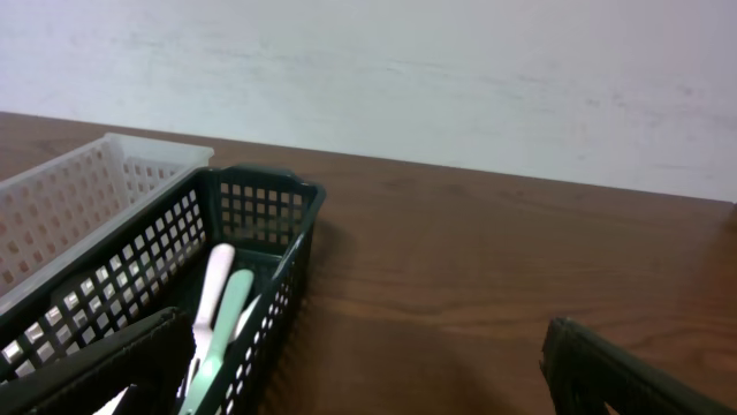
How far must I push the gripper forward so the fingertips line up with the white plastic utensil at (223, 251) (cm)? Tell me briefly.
25.3 cm forward.
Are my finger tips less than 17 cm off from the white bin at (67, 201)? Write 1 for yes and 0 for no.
0
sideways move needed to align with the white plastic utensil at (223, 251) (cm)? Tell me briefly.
Just about 14.5 cm to the left.
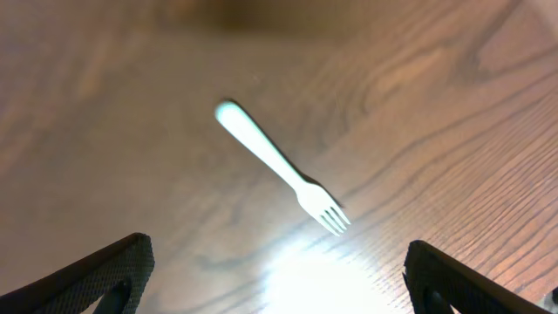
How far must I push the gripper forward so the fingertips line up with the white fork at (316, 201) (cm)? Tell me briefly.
16.0 cm forward.
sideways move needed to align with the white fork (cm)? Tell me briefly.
Just about 3.8 cm to the right.
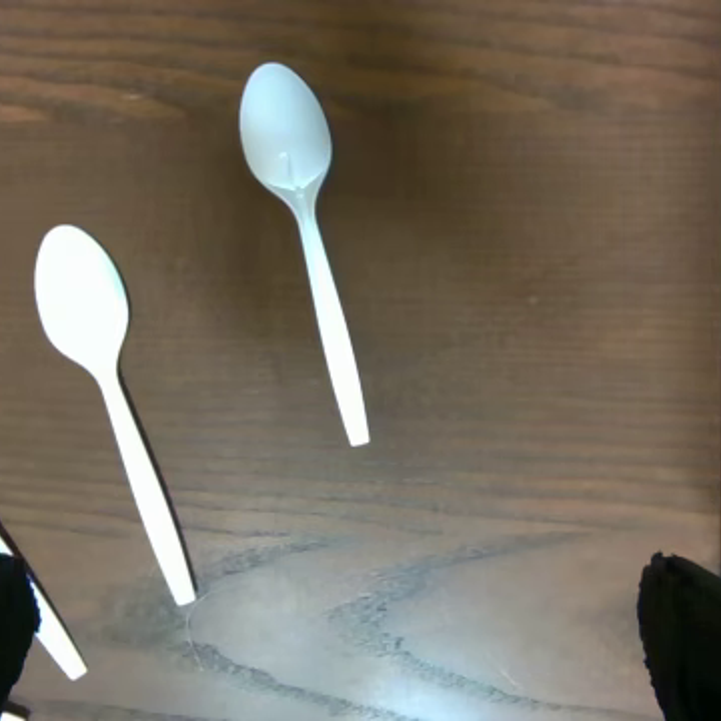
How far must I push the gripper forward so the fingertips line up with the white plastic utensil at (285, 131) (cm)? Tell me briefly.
22.1 cm forward.
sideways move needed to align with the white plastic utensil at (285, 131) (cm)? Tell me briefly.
Just about 1.8 cm to the left.
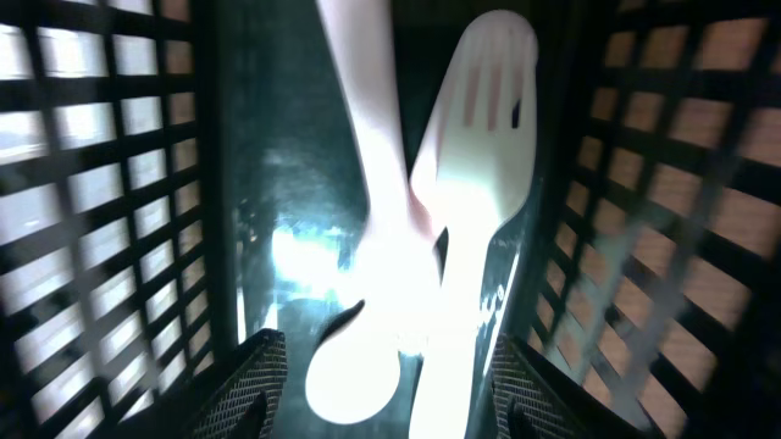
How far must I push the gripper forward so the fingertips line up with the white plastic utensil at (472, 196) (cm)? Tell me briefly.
3.3 cm forward.
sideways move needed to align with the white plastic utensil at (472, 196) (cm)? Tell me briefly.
Just about 2.4 cm to the right.
